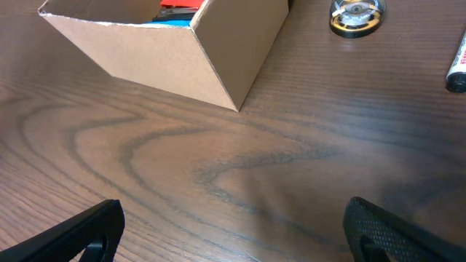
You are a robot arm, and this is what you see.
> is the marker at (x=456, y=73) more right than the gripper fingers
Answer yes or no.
yes
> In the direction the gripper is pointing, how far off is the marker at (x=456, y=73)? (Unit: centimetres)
9.6 centimetres
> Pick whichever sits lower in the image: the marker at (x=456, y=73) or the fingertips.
the fingertips
